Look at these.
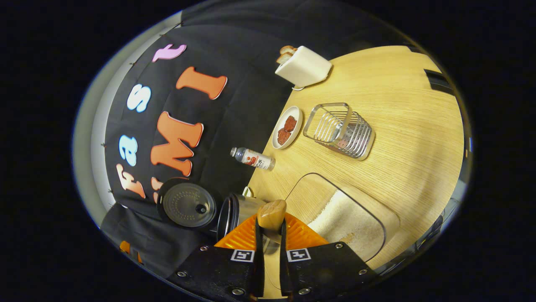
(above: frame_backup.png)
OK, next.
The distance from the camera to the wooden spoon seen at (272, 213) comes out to 107 millimetres.
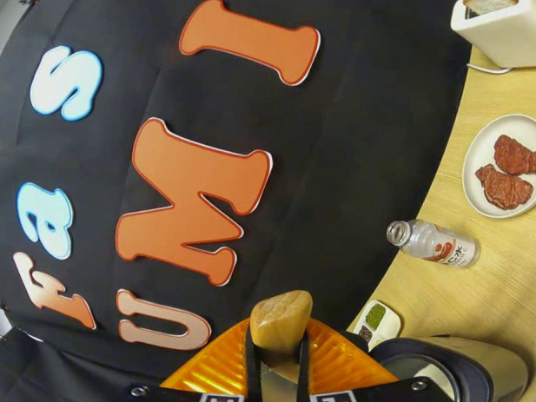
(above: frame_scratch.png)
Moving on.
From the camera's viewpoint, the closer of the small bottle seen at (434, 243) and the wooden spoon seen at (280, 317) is the wooden spoon.
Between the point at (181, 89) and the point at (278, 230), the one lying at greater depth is the point at (278, 230).
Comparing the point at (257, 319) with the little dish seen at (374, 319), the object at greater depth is the little dish seen at (374, 319).
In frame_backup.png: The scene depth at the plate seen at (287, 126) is 557 millimetres.
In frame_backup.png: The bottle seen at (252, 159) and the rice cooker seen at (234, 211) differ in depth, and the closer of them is the rice cooker.
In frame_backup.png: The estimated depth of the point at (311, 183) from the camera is 318 millimetres.
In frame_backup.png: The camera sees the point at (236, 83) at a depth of 638 millimetres.
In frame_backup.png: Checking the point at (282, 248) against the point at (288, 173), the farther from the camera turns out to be the point at (288, 173).
